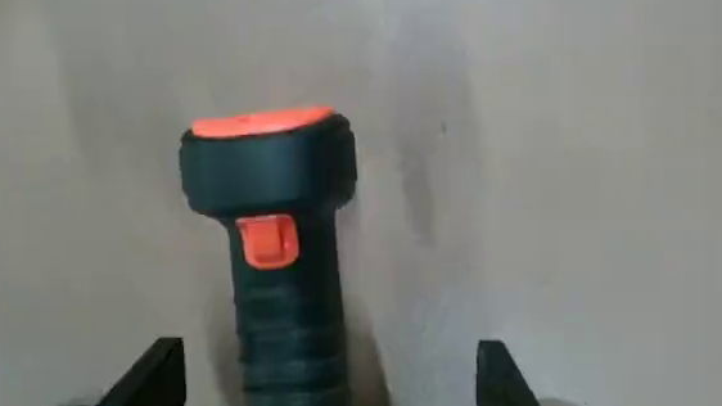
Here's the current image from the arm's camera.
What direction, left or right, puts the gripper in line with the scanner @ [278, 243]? left
